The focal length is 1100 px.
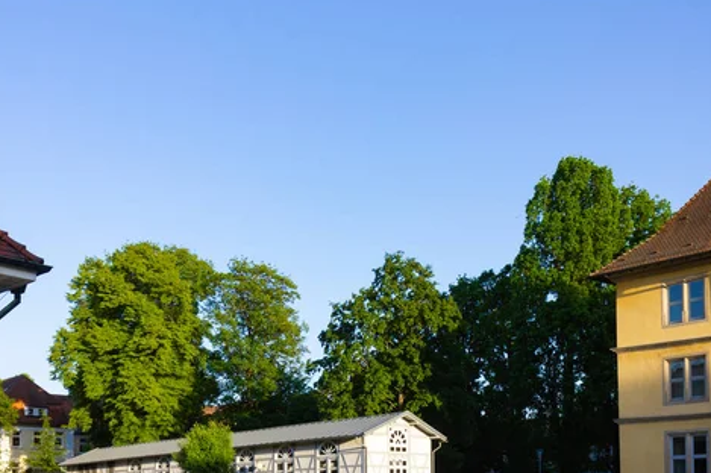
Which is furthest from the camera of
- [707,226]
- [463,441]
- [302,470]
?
[463,441]

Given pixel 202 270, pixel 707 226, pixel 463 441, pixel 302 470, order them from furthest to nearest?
pixel 202 270 → pixel 463 441 → pixel 302 470 → pixel 707 226

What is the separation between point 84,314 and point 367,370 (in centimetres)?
1823

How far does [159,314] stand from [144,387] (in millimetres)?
4528

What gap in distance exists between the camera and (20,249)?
42.7ft

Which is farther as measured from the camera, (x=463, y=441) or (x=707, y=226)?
(x=463, y=441)

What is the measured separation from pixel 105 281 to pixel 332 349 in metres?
14.7

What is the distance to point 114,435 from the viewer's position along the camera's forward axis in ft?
217

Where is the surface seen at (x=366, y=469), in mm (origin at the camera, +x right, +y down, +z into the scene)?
(445, 9750, 45995)

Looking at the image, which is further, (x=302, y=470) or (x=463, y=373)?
(x=463, y=373)

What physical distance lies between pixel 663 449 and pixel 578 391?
2196cm

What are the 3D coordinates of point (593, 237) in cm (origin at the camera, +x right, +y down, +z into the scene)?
(1244, 4, 5782)

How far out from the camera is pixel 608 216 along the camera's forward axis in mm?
57672

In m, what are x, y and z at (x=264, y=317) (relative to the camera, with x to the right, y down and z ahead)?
(-6.01, 5.36, 72.70)

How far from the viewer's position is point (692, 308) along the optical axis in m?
33.5

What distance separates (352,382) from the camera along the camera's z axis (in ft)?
206

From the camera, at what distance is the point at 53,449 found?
73108mm

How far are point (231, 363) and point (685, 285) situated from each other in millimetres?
40903

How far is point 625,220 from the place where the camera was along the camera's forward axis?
192 feet

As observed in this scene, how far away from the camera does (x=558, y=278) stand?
56.9 metres

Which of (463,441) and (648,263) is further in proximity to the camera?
(463,441)

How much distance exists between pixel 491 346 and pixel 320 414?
11201 mm

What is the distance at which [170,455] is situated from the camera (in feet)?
185
